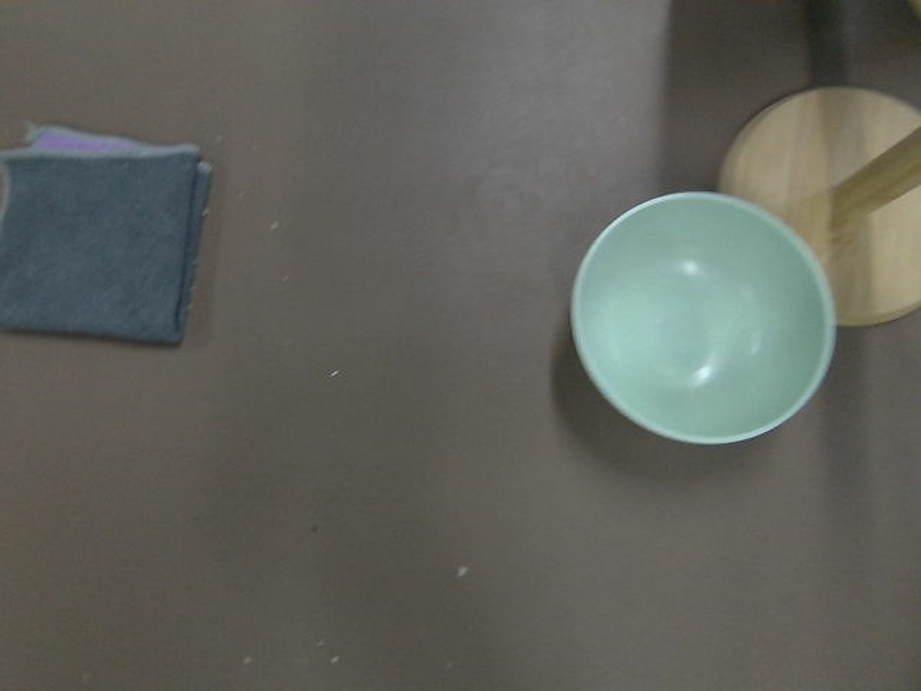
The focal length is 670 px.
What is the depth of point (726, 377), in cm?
38.4
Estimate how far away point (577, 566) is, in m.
0.386
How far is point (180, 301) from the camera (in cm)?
40.7
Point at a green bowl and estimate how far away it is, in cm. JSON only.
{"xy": [705, 308], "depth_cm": 39.3}
